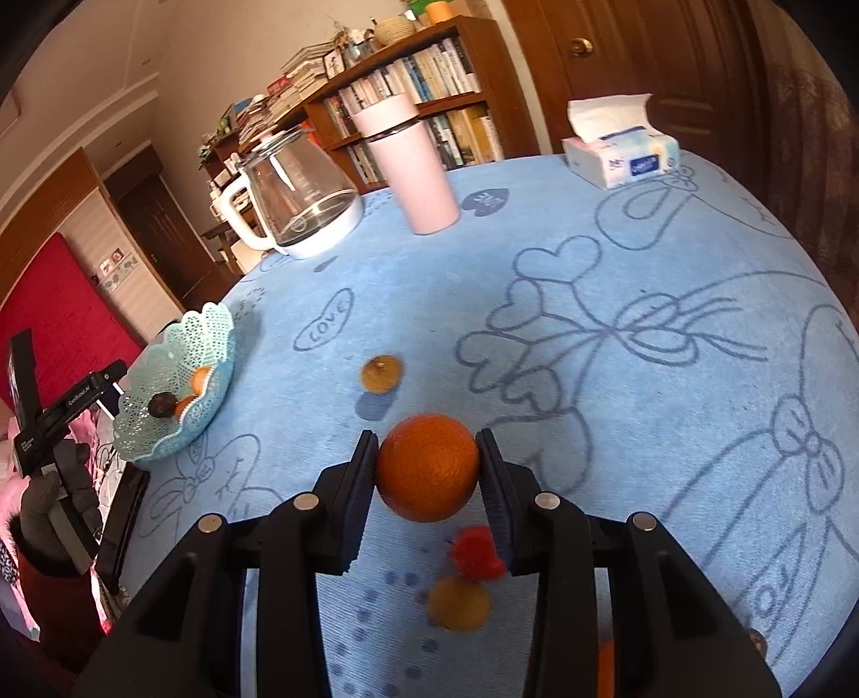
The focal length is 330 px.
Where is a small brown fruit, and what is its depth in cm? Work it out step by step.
Location: (381, 375)
Opposite edges: (359, 374), (402, 374)
Span in pixels = 402 − 359 = 43 px
Real span ≈ 2.9 cm
Depth = focal length × real span ÷ span in pixels = 330 × 2.9 ÷ 43 = 22.3 cm
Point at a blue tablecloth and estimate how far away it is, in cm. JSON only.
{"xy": [645, 376], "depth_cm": 15.6}
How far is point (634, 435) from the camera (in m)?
0.139
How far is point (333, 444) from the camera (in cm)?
20.9
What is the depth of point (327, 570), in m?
0.063
